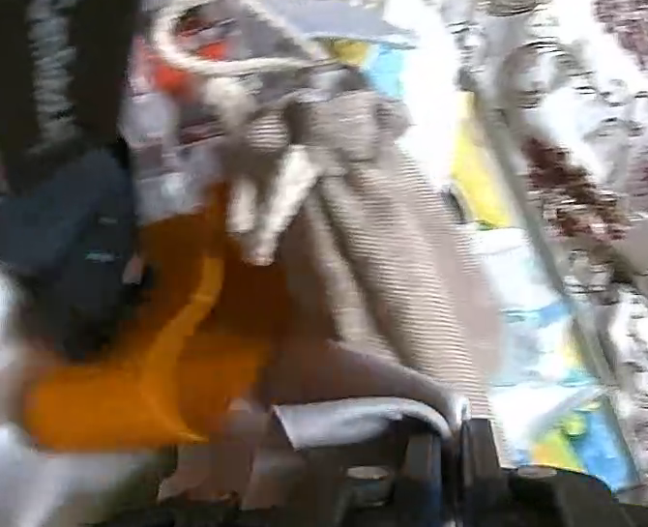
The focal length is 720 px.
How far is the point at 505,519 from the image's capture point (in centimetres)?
9.3

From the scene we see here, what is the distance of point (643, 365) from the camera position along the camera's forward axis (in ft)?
2.07

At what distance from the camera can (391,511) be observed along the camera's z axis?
95 mm

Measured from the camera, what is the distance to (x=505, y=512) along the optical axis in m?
0.09

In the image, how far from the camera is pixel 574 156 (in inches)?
26.19

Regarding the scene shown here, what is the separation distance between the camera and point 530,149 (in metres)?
0.66

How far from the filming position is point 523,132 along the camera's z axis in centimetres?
65.3
